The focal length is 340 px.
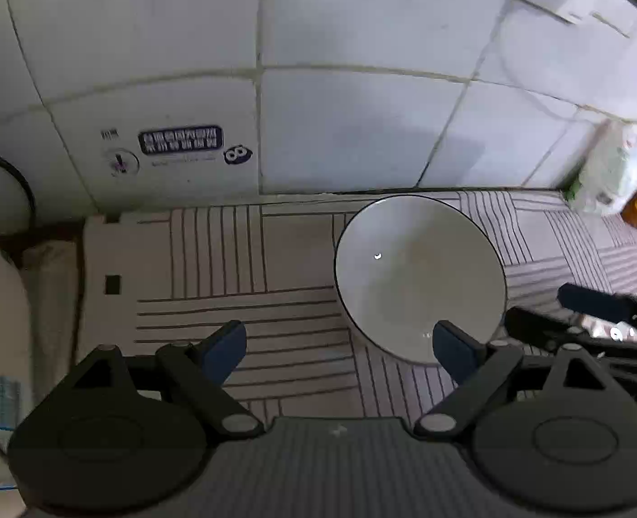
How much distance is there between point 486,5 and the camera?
0.152 m

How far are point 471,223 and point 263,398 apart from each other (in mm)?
187

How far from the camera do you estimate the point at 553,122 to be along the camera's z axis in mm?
256

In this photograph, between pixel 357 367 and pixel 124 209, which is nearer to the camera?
pixel 357 367

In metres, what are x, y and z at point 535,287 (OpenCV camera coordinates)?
(0.206, 0.029, 0.276)

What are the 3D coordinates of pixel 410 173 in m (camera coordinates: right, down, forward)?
(0.085, -0.079, 0.299)

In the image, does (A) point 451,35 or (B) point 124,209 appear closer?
(A) point 451,35

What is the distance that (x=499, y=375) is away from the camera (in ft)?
0.245

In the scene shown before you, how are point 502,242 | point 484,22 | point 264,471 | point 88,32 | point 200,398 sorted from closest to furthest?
point 264,471 → point 200,398 → point 88,32 → point 484,22 → point 502,242

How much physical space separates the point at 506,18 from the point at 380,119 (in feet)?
0.407

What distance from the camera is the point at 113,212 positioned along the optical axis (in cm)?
26.3

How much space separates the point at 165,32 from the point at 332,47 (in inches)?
3.96

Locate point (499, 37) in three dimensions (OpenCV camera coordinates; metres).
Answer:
(0.124, -0.153, 0.174)

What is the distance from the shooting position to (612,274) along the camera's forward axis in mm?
299

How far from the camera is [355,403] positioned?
215mm

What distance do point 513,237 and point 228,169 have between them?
27.5 centimetres

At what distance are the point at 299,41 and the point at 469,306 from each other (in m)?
0.203

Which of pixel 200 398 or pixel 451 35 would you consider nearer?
pixel 200 398

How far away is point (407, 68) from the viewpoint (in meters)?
0.198

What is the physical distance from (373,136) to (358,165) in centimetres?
3.3

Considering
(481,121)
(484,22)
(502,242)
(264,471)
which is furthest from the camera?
(502,242)

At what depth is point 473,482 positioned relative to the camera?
0.043 metres

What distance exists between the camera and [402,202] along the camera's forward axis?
0.747 feet
